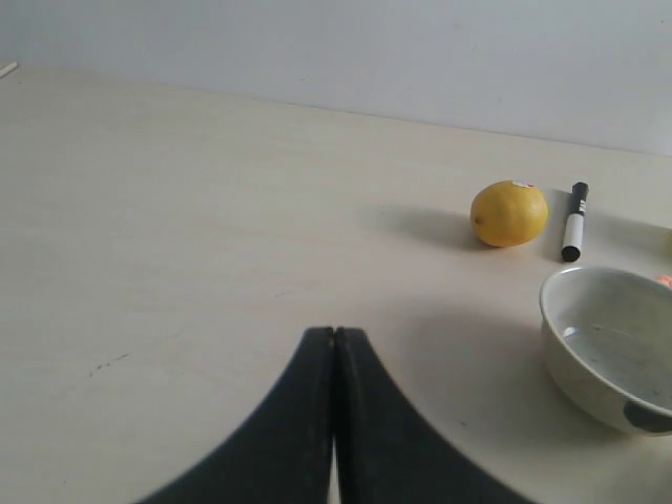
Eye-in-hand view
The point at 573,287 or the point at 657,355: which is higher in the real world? point at 573,287
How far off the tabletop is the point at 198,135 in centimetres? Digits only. 0.0
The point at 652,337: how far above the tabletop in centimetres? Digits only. 2.5
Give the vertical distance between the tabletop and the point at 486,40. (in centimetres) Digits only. 11.2
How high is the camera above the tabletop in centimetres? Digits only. 26.8
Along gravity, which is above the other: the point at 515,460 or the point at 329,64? point at 329,64
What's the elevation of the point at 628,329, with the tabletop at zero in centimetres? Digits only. 2.0
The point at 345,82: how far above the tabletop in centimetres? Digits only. 3.8
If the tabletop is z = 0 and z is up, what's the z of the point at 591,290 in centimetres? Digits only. 4.0
